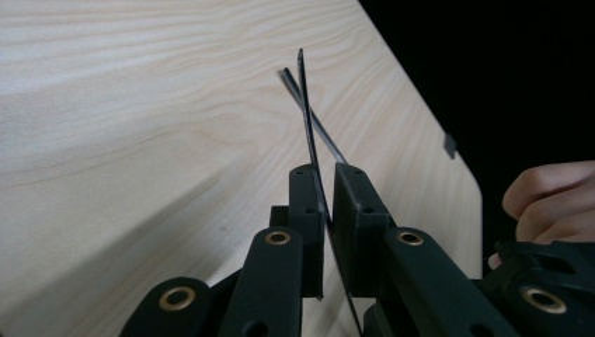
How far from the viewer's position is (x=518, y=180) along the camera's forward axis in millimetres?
173

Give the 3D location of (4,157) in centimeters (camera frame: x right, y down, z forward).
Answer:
(-8.5, -0.3, 8.8)

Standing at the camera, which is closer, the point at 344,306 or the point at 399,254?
the point at 399,254

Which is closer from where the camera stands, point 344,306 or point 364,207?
point 364,207

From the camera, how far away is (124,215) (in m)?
0.10

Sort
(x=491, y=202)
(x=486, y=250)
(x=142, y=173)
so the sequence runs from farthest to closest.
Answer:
(x=491, y=202), (x=486, y=250), (x=142, y=173)

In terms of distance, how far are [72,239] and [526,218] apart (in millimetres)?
205

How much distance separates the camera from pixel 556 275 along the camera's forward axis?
7.7 cm

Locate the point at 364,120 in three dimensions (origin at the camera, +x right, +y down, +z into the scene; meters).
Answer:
(0.056, -0.041, 0.258)

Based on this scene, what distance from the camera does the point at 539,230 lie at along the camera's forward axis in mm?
158

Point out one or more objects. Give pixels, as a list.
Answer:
- thin knife (306, 106)

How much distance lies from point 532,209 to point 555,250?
0.09 m

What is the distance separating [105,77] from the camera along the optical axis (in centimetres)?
11.8

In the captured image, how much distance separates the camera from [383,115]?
11.35 inches

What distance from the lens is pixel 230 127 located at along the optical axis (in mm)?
153

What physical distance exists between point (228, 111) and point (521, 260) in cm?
13.3

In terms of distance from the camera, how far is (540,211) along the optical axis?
157 millimetres
